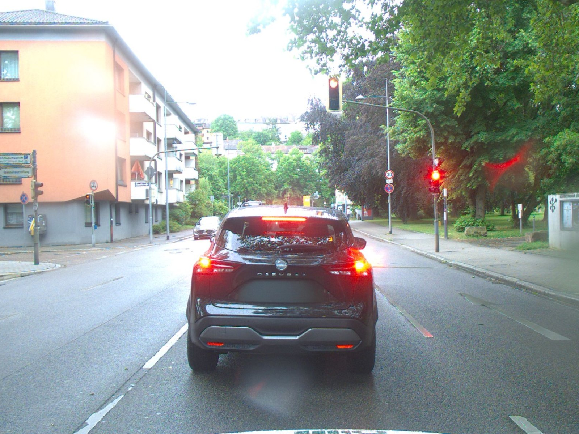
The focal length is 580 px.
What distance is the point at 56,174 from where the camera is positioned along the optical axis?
33.6 m

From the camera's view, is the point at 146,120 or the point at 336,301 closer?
the point at 336,301

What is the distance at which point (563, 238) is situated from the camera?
1967 centimetres

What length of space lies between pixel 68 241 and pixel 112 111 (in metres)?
7.61

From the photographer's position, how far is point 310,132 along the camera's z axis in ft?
212

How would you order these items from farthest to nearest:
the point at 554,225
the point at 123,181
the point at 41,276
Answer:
the point at 123,181 > the point at 554,225 > the point at 41,276

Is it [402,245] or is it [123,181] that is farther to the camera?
[123,181]

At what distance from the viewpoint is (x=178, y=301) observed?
1055 cm

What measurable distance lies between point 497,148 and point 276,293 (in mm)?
30066

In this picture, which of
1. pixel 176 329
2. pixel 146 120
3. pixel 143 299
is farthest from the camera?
pixel 146 120

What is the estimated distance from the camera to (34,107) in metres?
33.6

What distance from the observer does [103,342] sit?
7.24 metres

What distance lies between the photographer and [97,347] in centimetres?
700

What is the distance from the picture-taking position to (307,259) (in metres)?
5.15

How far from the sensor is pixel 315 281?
512 cm

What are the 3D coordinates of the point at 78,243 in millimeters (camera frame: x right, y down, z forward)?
(-12104, 1434, 33997)

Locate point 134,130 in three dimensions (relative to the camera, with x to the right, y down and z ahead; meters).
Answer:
(-11.46, -6.09, 43.58)

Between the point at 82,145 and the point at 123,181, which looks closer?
the point at 82,145

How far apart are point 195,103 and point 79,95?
7.91m

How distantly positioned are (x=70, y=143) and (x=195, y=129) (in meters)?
40.1

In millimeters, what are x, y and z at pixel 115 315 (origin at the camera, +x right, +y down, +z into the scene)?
(-2735, 1479, 9287)

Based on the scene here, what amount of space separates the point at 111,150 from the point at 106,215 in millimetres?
3696

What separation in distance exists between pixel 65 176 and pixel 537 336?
101 feet
